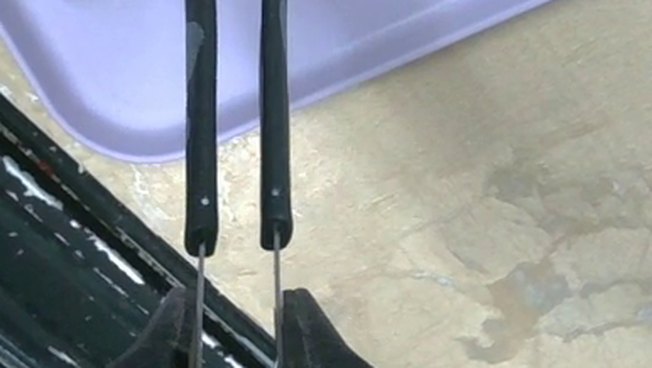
Can you see whether the spot at pixel 453,154 or the spot at pixel 336,345 is farther from the camera?
(A) the spot at pixel 336,345
(B) the spot at pixel 453,154
B
Please determine how far apart the spot at pixel 418,161 and the spot at pixel 583,193 are.
(A) 5.9 cm
(B) 3.4 cm
(C) 2.0 cm
(D) 1.1 cm
A
From this vantage point, how far off is the spot at pixel 218,292?
(A) 19.2 cm
(B) 38.0 cm
(C) 53.4 cm
(D) 27.0 cm
D
Estimate the camera's range to the spot at pixel 450,233.
(A) 26.5 cm
(B) 5.7 cm
(C) 12.3 cm
A
Find the depth of the spot at pixel 355,95.
(A) 13.5 cm
(B) 24.1 cm
(C) 43.0 cm
(D) 76.9 cm
B
How far off is the spot at pixel 418,161 from whoever took this picture?
(A) 53.9 cm
(B) 25.2 cm
B
What is the Euclidean distance between the spot at pixel 218,292 and the spot at pixel 450,233?
(A) 8.7 cm
(B) 6.0 cm
A
The spot at pixel 336,345 from the spot at pixel 355,95, distance?
(A) 14.1 cm
(B) 6.6 cm
A
